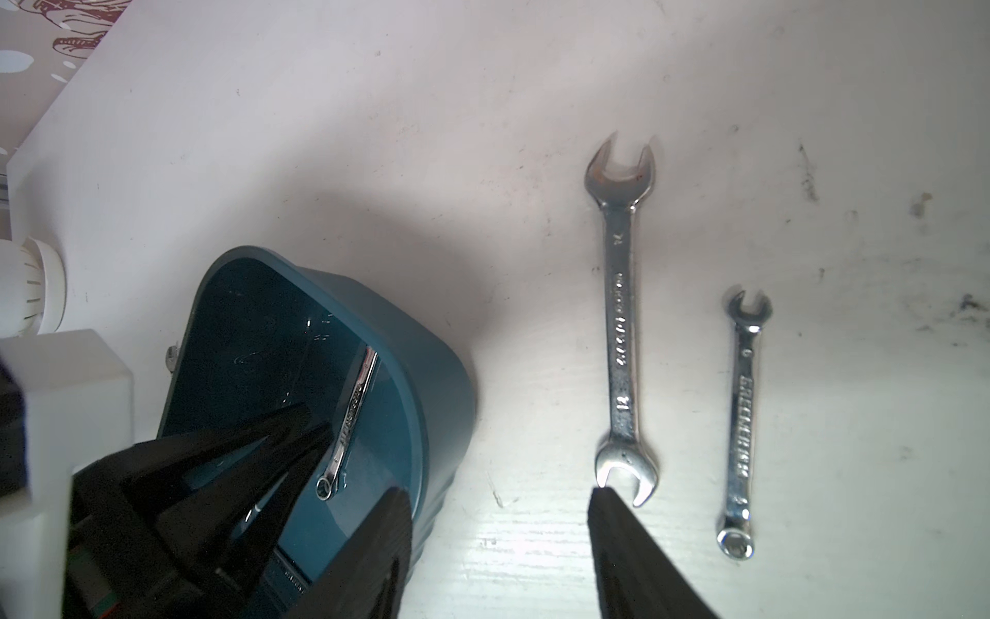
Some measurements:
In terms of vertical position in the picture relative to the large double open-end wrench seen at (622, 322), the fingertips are further down.
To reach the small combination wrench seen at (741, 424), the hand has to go right.
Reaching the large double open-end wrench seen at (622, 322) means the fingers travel 6cm to the right, 1cm up and 7cm forward.
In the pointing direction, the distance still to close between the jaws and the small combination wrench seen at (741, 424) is 4cm.
